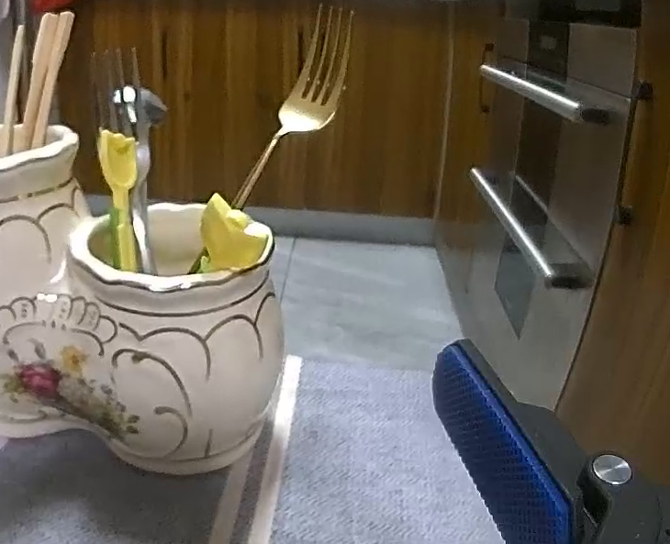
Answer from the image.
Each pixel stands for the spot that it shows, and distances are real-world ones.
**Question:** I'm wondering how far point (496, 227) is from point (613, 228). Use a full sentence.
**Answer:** The real-world distance between point (613, 228) and point (496, 227) is approximately 49.2 cm.

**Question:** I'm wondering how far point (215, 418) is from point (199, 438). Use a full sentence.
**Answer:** The real-world distance between point (199, 438) and point (215, 418) is approximately 1.2 cm.

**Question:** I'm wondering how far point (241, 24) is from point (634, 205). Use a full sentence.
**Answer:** The real-world distance between point (634, 205) and point (241, 24) is approximately 127.5 cm.

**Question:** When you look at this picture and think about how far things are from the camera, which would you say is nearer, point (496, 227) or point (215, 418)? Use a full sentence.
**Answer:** Of point (496, 227) and point (215, 418), the one in front from the camera's view is point (215, 418).

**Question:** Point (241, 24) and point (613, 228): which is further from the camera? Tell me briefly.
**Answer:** For point (241, 24) versus point (613, 228), the deeper object is point (241, 24).

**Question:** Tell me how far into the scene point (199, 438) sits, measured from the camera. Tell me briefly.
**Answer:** The depth of point (199, 438) is 21.3 cm.

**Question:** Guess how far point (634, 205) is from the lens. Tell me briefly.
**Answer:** Measured from the camera, point (634, 205) is 54.4 cm away.

